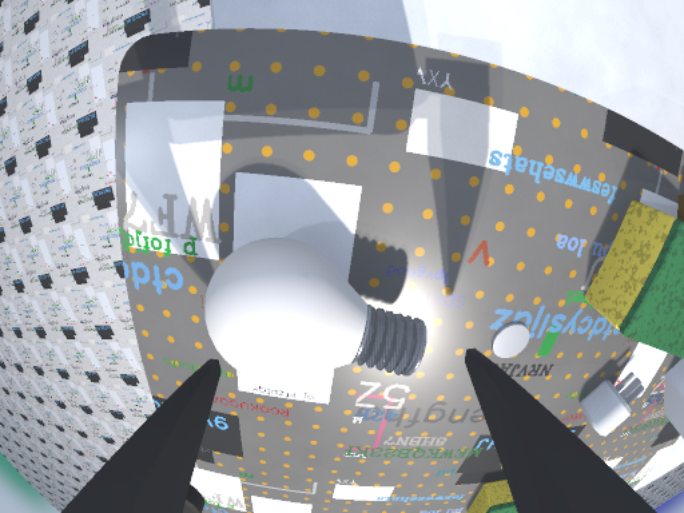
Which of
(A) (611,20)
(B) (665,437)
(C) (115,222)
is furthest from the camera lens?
(C) (115,222)

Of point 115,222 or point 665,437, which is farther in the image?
point 115,222

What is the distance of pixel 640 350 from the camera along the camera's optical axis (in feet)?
0.579

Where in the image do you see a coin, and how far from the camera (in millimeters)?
(510, 339), 168 millimeters

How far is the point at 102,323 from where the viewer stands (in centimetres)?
110.5

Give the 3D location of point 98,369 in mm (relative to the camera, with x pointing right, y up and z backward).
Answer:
(-1110, -514, -1208)

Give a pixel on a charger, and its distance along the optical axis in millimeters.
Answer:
(611, 404), 165 millimeters

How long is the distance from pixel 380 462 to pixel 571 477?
181 millimetres

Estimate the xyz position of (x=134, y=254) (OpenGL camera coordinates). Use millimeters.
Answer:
(-110, 1, -156)

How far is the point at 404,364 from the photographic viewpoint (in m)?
0.128

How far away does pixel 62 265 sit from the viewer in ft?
3.319

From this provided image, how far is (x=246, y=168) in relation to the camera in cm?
13.9

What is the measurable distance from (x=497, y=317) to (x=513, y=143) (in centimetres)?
8.9

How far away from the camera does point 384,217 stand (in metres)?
0.146

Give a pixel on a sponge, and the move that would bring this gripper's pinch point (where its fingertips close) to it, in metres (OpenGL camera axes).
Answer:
(644, 279), offset (0.146, 0.034, 0.022)

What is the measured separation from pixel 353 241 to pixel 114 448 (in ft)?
7.258

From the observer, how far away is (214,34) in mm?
116

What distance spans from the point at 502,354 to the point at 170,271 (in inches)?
7.32

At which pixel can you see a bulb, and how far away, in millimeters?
(301, 317), 107 millimeters

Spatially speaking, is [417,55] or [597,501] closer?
[597,501]

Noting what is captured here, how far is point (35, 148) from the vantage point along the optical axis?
0.838 meters
